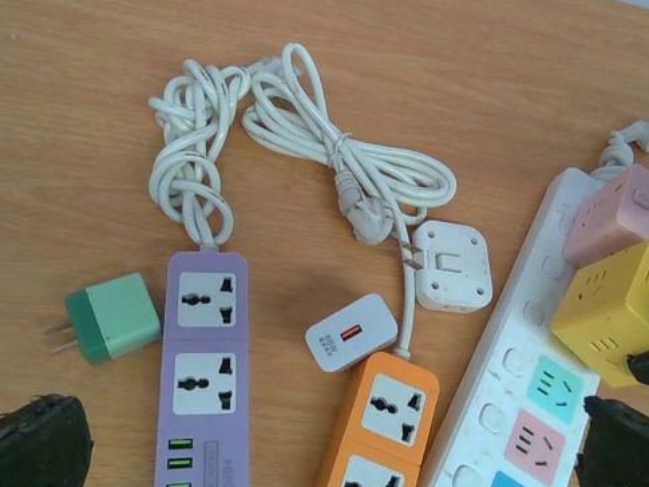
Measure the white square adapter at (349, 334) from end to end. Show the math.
Real size ~ 5.0 cm
Edges: (314, 354), (390, 313)
Apparent size = sqrt((390 - 314)**2 + (354 - 313)**2) = 86 px
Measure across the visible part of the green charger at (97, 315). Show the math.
Real size ~ 4.4 cm
Edges: (87, 288), (115, 358)
Apparent size = sqrt((115 - 87)**2 + (358 - 288)**2) = 75 px
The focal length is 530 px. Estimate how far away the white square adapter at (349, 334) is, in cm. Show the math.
Depth = focal length * real size / apparent size = 530 * 5.0 / 86 = 30.8 cm
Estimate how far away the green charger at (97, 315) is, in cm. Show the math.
Depth = focal length * real size / apparent size = 530 * 4.4 / 75 = 31.1 cm
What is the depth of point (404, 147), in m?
0.44
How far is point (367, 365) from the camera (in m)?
0.32
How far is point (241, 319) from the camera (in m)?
0.31
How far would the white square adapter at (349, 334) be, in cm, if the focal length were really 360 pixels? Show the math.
Depth = focal length * real size / apparent size = 360 * 5.0 / 86 = 20.9 cm
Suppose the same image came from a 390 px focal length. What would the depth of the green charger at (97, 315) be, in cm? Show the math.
Depth = focal length * real size / apparent size = 390 * 4.4 / 75 = 22.9 cm
